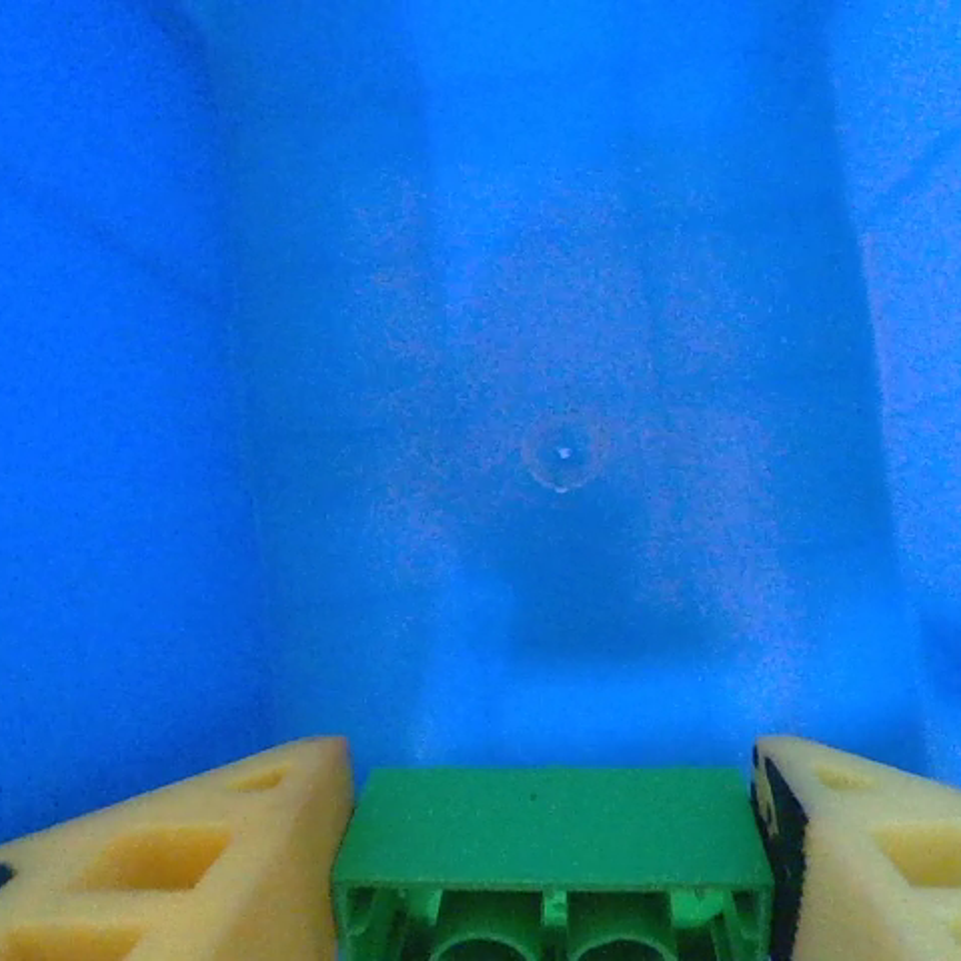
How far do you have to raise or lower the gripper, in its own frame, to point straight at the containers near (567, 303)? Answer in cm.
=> up by 3.6
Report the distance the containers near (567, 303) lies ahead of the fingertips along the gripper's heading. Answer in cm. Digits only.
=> 8.8
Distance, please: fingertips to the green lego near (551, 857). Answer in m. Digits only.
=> 0.012
